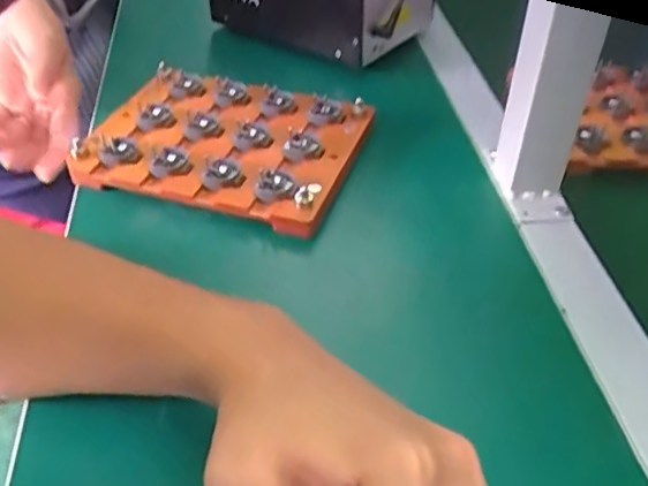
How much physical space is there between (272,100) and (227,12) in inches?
7.64

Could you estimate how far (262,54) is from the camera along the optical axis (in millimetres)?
693

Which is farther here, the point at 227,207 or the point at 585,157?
the point at 585,157

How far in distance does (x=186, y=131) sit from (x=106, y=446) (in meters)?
0.266

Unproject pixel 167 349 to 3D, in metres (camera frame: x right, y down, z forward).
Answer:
(-0.066, 0.045, 0.292)

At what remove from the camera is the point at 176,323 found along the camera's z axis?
298 millimetres

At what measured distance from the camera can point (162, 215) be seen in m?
0.498

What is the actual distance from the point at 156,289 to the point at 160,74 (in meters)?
0.328

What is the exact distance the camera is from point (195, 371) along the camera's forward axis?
0.928 ft

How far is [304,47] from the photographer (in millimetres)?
680

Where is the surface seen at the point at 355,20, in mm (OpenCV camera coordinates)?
(29, -203, 630)

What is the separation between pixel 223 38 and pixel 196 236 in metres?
0.299

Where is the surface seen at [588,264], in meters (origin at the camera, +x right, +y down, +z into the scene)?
(0.173, 0.014, 0.454)

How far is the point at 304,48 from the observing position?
0.681 metres

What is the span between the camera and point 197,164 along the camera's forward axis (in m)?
0.491

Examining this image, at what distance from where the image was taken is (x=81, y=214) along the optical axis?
522 millimetres

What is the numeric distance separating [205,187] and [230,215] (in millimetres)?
29

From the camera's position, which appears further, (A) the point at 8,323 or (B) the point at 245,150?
(B) the point at 245,150

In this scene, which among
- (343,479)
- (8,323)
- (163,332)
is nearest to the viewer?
(343,479)

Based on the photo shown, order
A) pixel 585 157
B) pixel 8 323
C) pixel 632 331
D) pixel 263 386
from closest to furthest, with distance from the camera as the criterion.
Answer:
pixel 263 386 → pixel 8 323 → pixel 632 331 → pixel 585 157

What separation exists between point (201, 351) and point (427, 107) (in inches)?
16.72

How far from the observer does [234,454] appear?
0.230 meters
